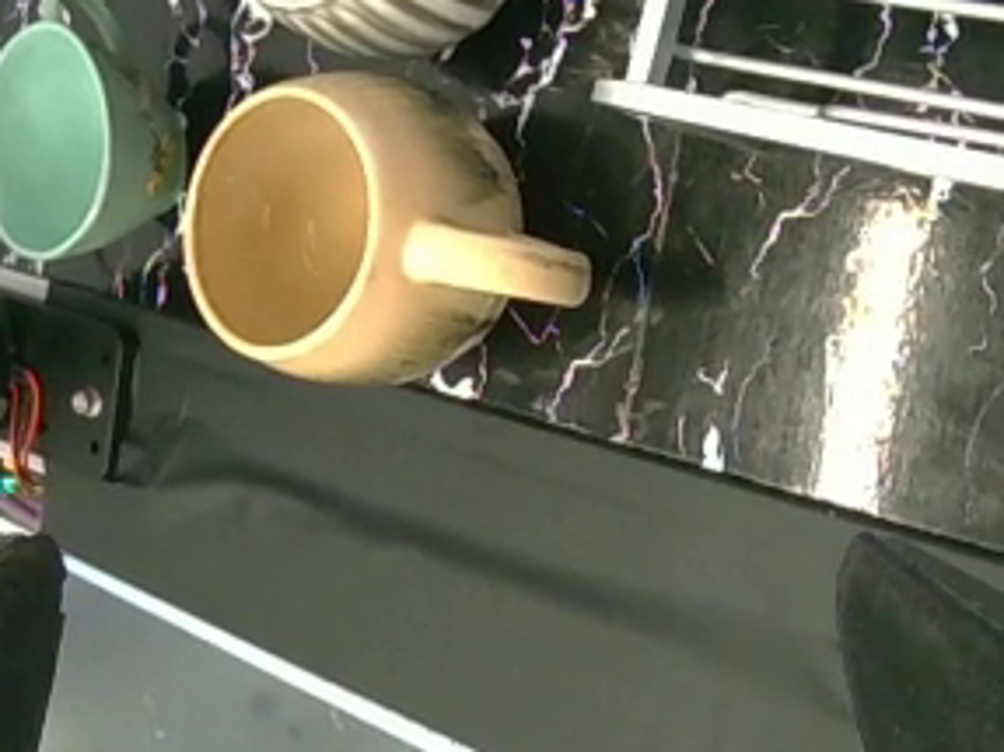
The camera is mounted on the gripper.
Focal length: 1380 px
**To slide the tan cup at pixel 295,236 away from the centre of the photo, which side of it should you push on, left or right?**
right

**Loading items starting from the right side of the image, is the handle at pixel 491,264 loaded before or after the tan cup at pixel 295,236?**
before

